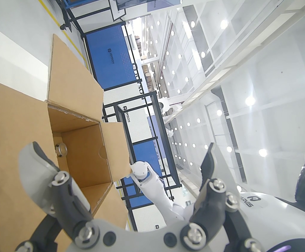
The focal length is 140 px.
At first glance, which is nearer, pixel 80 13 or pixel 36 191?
pixel 36 191

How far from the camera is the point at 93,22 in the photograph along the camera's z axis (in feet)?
10.785

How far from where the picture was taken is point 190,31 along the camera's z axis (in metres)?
4.986

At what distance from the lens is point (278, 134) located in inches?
156.25

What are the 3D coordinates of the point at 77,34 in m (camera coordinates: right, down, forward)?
(-1.698, -2.059, 3.164)

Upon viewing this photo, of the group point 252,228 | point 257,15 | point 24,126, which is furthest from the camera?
point 257,15

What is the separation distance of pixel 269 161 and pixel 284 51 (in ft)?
9.673

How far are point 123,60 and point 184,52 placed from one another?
301.8 centimetres

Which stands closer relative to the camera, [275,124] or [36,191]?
[36,191]

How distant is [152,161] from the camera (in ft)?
11.078

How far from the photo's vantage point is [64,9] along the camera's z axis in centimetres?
237.1

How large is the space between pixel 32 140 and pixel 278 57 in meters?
5.282

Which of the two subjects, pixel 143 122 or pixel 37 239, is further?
pixel 143 122

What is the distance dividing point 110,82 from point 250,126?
431.0 centimetres

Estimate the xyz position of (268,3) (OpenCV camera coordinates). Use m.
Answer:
(2.724, -2.887, 3.422)

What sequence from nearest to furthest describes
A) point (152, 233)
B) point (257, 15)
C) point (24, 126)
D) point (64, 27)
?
point (152, 233) < point (24, 126) < point (64, 27) < point (257, 15)

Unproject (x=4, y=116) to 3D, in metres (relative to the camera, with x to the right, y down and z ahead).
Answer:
(-0.155, -0.011, 0.131)

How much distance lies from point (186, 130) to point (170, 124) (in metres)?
0.752

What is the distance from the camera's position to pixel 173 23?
521.5 centimetres

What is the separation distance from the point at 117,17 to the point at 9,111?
3.640 metres

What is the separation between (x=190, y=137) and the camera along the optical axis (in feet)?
22.012

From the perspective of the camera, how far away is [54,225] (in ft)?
0.237

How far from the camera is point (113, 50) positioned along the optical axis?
3548mm
